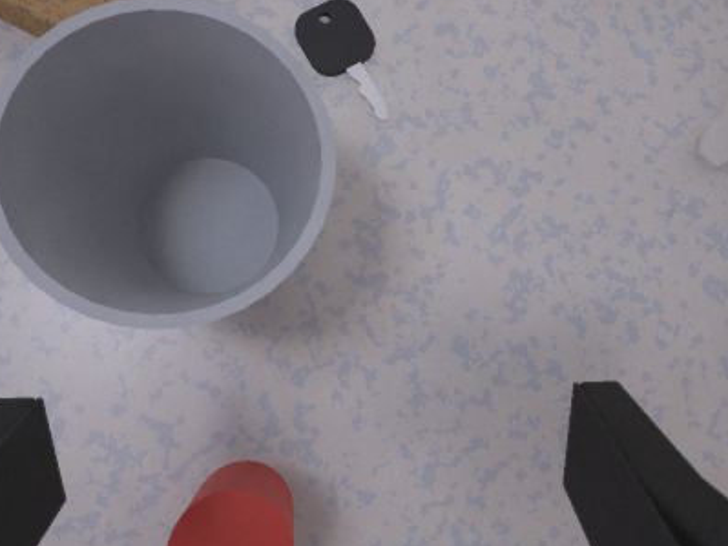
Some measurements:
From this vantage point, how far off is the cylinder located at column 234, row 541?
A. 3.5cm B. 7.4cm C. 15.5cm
C.

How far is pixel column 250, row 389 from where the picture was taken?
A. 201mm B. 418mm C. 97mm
A.

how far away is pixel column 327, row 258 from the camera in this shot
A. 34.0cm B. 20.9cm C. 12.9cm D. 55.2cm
B.

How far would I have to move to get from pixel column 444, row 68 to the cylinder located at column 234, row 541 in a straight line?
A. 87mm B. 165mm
B.

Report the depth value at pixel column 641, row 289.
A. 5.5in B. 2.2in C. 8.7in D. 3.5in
C.

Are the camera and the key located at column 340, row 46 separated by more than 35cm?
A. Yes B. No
B.

